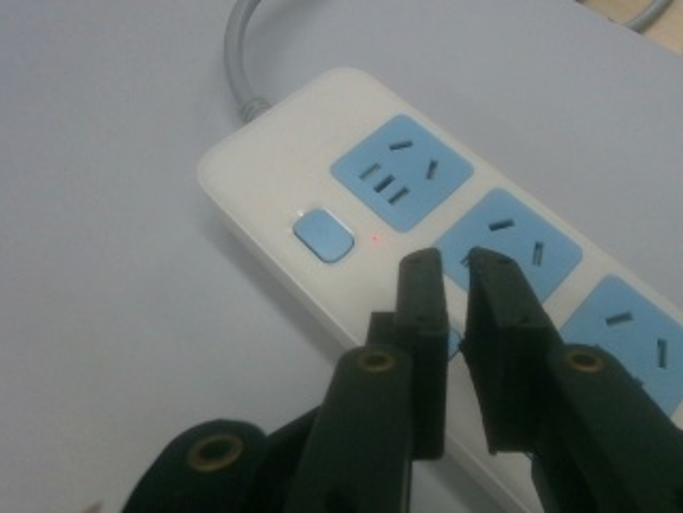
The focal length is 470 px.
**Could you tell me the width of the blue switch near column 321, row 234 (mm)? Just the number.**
12

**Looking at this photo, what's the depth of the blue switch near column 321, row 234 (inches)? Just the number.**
5.4

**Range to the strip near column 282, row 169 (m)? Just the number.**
0.147

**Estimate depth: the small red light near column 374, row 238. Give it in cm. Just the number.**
13.7

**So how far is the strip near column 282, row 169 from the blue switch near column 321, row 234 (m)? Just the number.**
0.027

